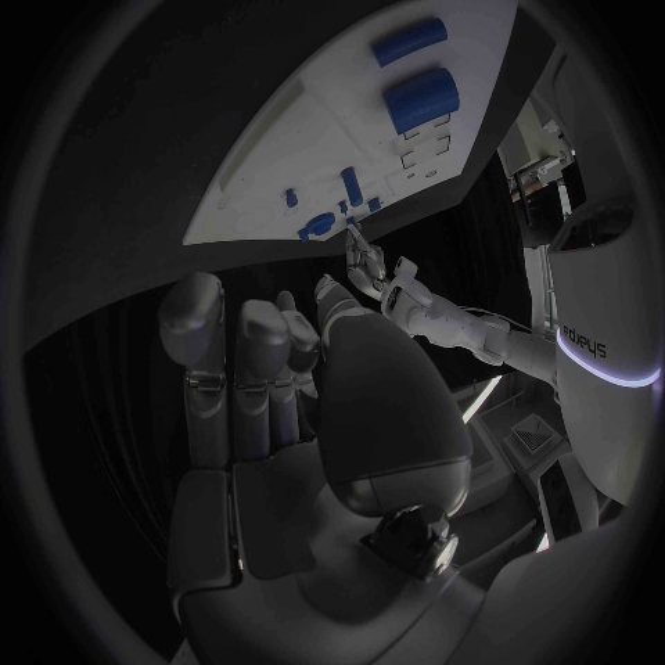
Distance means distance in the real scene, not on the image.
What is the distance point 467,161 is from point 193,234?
487 mm

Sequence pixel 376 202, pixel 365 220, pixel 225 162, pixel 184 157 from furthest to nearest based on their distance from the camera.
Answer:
1. pixel 365 220
2. pixel 376 202
3. pixel 225 162
4. pixel 184 157

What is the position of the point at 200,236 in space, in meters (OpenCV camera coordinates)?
(-0.173, -0.103, 0.204)

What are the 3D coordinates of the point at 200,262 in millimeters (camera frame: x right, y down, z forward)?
(-232, -100, 282)

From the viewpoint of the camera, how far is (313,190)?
211 millimetres

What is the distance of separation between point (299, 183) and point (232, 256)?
224 millimetres

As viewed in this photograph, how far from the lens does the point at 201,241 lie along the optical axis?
21.8 cm

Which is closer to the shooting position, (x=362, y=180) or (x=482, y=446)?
(x=362, y=180)

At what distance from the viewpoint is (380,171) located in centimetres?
23.5

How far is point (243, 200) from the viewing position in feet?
0.609

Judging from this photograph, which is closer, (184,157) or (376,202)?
(184,157)

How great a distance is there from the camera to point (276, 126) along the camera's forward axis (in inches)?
3.96

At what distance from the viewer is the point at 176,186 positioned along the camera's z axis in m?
0.118

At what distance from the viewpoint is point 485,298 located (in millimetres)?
1193

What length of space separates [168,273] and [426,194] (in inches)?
23.44

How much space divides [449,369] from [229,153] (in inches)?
58.69

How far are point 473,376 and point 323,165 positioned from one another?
1.559 metres

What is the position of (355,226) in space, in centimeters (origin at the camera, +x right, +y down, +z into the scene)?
(6.5, -19.9, 41.2)

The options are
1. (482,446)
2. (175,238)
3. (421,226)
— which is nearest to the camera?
(175,238)

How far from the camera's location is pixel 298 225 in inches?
13.14

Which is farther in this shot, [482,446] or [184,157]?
[482,446]

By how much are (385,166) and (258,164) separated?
193mm

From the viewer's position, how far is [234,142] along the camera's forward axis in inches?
4.55
